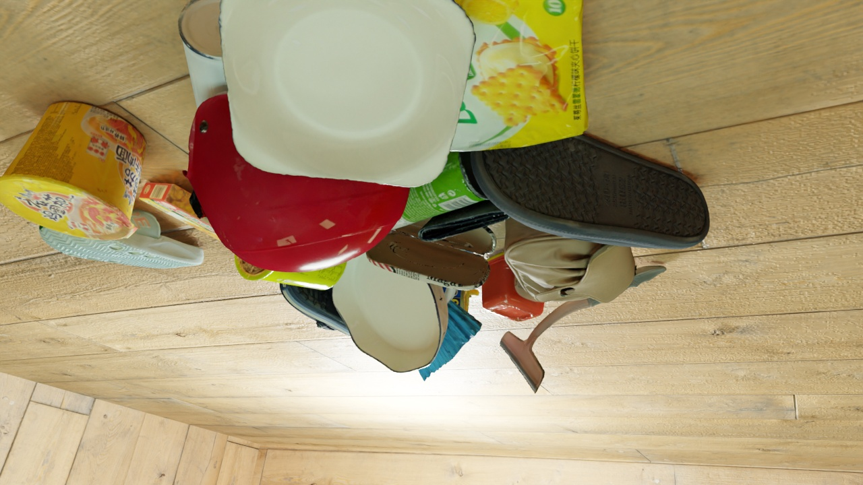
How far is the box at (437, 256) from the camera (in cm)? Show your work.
Endpoints: (366, 253), (487, 261)
Physical span ≈ 15.1 cm
Span in pixels = √((487 − 366)² + (261 − 253)²) = 121 px
Focal length ≈ 620 px
Distance = focal length × physical span / span in pixels = 620 × 15.1 / 121 = 77.4 cm
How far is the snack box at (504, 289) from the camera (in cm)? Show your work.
Endpoints: (489, 258), (536, 317)
Physical span ≈ 10.8 cm
Span in pixels = √((536 − 489)² + (317 − 258)²) = 75 px
Distance = focal length × physical span / span in pixels = 620 × 10.8 / 75 = 89.3 cm
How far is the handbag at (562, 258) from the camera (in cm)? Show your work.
Endpoints: (504, 249), (632, 280)
Physical span ≈ 16.2 cm
Span in pixels = √((632 − 504)² + (280 − 249)²) = 132 px
Distance = focal length × physical span / span in pixels = 620 × 16.2 / 132 = 76.1 cm
